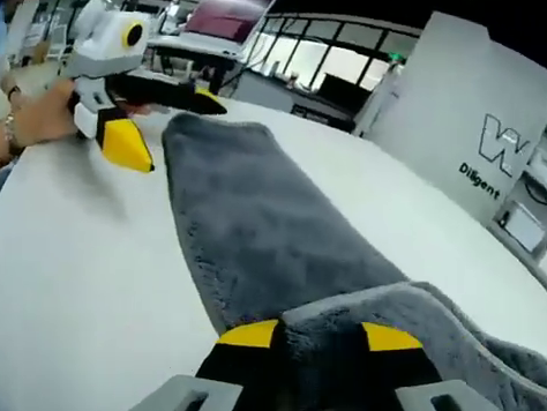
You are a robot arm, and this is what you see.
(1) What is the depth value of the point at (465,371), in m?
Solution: 0.096
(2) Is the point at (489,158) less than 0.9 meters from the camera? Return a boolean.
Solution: false
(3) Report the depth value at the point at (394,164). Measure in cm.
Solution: 82.1
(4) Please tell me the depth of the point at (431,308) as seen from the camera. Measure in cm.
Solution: 14.5
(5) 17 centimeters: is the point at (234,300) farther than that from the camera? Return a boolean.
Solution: false
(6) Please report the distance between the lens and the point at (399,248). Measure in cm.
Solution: 26.4
